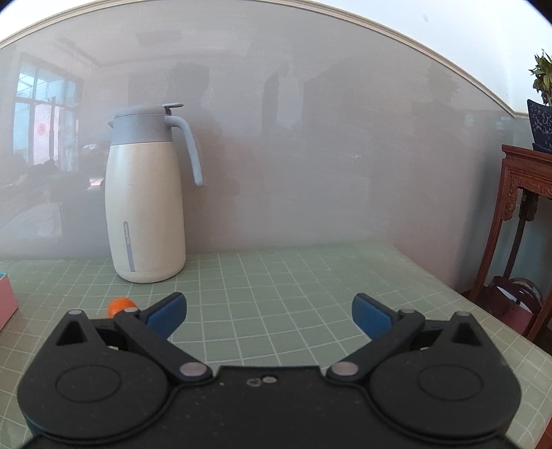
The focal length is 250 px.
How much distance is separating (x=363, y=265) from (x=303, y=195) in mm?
180

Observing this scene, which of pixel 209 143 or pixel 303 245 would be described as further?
pixel 303 245

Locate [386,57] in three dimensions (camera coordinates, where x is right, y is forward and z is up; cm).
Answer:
(27.4, 45.6, 41.9)

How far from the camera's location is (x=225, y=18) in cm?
35.7

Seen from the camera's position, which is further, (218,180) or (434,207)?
(434,207)

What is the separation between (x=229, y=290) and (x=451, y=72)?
83.9 centimetres

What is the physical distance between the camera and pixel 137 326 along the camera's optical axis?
0.073 meters

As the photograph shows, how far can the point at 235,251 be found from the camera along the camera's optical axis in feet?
1.605

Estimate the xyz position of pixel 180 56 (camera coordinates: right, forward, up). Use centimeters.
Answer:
(-16.3, 36.6, 32.6)

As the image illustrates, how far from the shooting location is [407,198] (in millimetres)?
583

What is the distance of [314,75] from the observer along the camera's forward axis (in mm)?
437

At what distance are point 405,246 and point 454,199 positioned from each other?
0.807 ft

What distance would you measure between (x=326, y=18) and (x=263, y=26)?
147 mm

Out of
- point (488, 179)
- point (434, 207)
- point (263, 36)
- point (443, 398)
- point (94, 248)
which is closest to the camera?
point (443, 398)

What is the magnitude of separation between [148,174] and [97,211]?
19.4 centimetres

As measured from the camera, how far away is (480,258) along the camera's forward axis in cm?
79.5

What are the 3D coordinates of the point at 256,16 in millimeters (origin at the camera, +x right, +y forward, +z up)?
(-27, 368, 429)

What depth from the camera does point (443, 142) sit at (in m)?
0.567

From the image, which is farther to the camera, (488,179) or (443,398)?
(488,179)

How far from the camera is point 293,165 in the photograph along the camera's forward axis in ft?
1.594

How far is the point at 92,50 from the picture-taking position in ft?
1.008

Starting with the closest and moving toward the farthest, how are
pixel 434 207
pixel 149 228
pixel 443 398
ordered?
pixel 443 398 < pixel 149 228 < pixel 434 207

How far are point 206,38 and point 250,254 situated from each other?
16.78 inches
